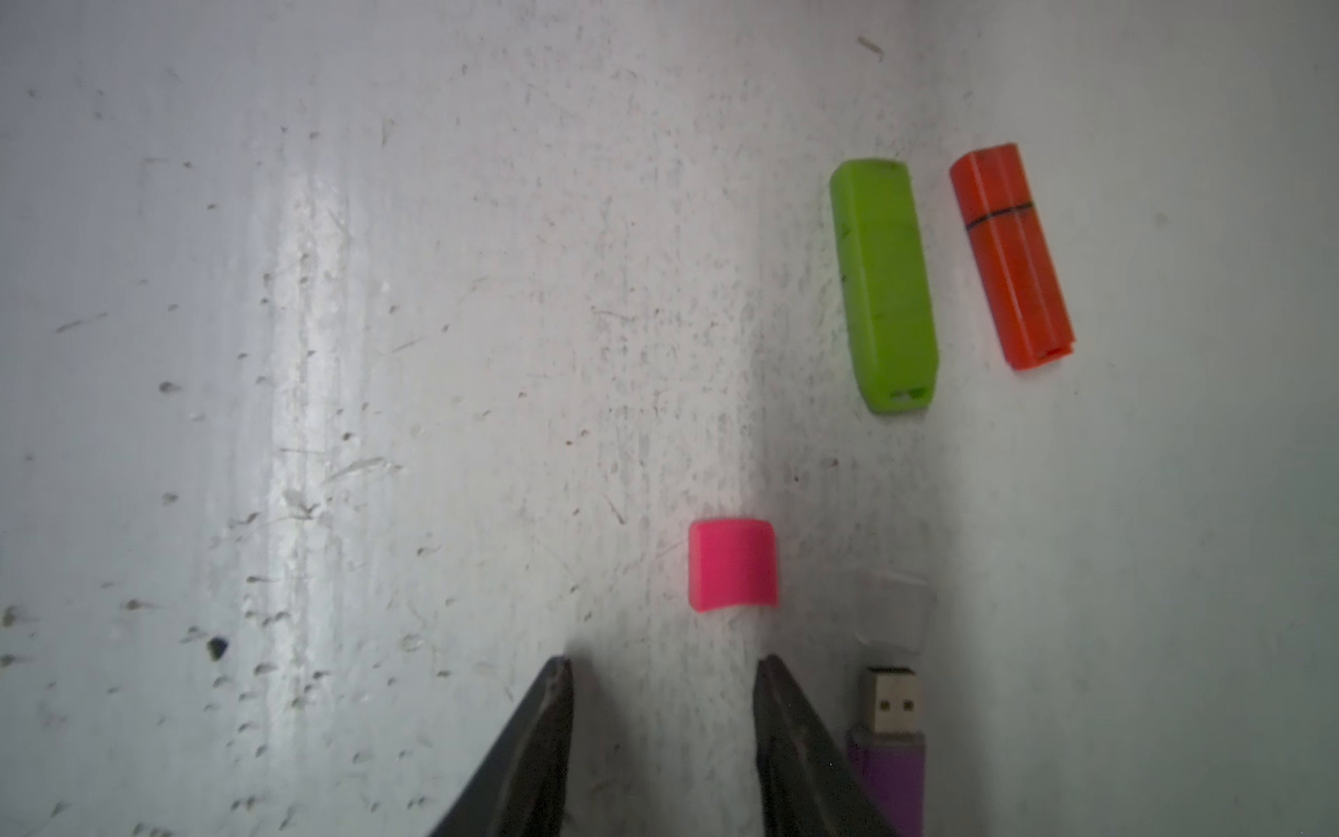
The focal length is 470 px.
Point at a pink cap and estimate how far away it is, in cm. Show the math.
Position in the image: (732, 563)
Opposite edges: (688, 565), (777, 565)
Apparent size = 777 - 688 = 89 px
True size ≈ 1.9 cm
Distance from the camera = focal length · true size / apparent size = 470 · 1.9 / 89 = 10.0 cm
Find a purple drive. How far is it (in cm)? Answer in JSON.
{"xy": [887, 768], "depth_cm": 10.5}
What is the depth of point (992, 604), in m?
0.122
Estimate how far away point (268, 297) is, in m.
0.093
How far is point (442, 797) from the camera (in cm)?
9.2
